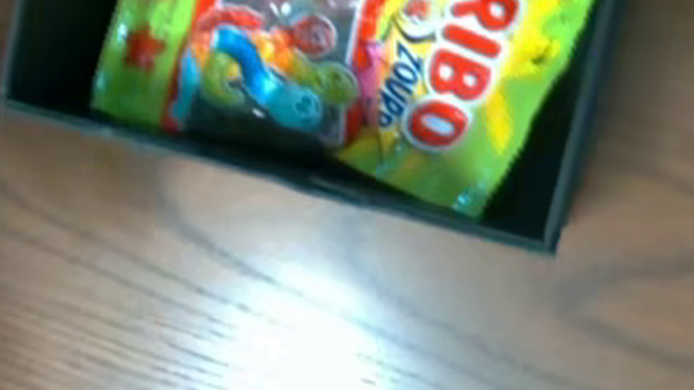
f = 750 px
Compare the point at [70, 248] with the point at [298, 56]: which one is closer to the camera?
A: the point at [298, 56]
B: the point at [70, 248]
A
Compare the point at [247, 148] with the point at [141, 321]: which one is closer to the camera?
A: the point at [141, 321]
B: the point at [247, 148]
B
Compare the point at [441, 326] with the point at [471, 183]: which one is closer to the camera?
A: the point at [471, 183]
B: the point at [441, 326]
A
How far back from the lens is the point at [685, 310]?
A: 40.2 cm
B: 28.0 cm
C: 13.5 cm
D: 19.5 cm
B
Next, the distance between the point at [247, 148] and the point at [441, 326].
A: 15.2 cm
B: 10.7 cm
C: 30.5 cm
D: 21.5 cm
B
